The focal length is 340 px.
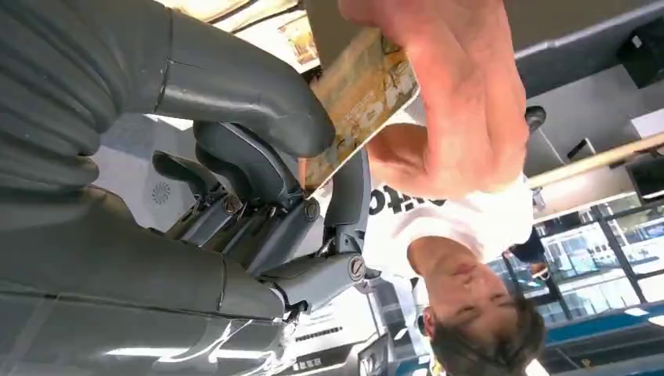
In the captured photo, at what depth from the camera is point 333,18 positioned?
0.250 meters

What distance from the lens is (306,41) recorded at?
49.2 cm

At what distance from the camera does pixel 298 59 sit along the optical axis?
51.9cm
